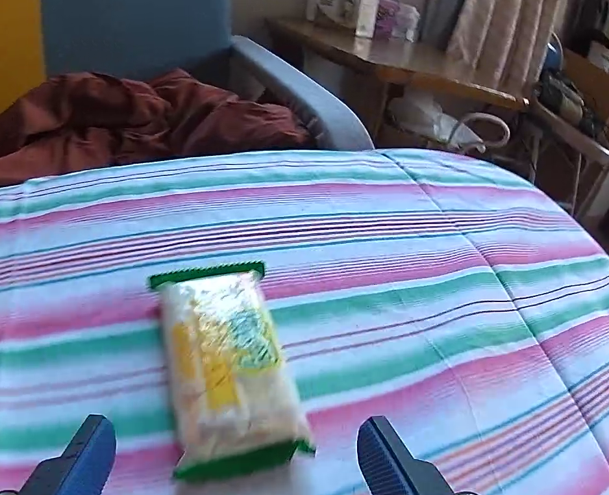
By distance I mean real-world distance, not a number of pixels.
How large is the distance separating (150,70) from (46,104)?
0.367 metres

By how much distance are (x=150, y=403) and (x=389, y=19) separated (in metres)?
1.145

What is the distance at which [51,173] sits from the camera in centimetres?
34.0

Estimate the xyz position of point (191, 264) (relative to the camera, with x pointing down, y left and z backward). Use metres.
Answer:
(0.009, 0.065, -0.226)

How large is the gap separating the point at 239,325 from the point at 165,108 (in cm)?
39.4

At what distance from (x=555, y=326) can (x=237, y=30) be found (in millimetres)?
1061

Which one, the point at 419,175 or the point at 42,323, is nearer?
the point at 42,323

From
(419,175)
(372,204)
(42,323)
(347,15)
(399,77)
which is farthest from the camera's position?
(347,15)

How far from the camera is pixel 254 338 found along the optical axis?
0.559 feet

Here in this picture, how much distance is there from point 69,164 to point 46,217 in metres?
0.161

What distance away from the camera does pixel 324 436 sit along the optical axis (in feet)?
0.525

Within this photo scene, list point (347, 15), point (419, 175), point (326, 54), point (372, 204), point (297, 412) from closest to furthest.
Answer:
point (297, 412)
point (372, 204)
point (419, 175)
point (326, 54)
point (347, 15)

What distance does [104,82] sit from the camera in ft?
1.363

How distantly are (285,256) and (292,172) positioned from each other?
0.108 meters

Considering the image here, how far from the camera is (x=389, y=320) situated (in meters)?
0.221

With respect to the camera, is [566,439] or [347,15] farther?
[347,15]

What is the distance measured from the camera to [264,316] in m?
0.181

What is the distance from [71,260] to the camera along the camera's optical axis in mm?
210

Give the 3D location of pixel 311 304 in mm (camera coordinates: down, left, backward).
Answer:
(31, -4, -220)

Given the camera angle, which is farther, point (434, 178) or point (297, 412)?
point (434, 178)

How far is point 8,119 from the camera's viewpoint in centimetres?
34.8

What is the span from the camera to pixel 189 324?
0.567 ft

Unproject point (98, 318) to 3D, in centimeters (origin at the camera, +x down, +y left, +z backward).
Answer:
(3.5, 10.5, -18.3)
